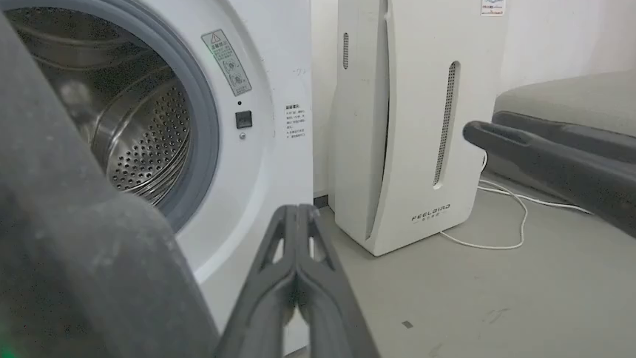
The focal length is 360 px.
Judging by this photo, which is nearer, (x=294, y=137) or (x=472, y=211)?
(x=294, y=137)

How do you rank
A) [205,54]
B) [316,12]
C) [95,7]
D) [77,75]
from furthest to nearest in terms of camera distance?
[316,12]
[77,75]
[205,54]
[95,7]

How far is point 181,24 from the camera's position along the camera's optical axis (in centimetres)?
39.8

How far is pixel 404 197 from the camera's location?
3.004 ft

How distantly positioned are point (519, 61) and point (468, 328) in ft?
3.756

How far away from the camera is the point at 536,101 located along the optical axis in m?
1.201

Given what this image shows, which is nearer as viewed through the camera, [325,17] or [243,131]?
[243,131]

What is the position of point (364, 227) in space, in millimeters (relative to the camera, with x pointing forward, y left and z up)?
(969, -122, -132)

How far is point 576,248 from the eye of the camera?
99.7cm

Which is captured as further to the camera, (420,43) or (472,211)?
(472,211)

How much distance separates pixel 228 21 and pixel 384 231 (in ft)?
2.198

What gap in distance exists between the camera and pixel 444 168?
37.23 inches

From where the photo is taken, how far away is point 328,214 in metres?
1.172

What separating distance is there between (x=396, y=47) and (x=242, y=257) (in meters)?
0.518

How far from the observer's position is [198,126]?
1.454ft

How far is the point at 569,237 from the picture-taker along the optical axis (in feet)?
3.421

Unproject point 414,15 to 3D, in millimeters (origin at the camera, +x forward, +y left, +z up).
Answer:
(748, -193, 331)

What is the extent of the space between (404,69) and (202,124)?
48.4 centimetres

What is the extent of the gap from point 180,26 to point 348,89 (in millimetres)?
557

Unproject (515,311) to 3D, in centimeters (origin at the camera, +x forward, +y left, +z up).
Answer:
(79.1, -43.4, -29.3)

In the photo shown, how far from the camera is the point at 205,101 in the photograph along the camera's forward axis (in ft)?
1.437

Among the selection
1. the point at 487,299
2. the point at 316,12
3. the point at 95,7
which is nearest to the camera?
the point at 95,7

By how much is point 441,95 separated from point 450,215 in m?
0.376
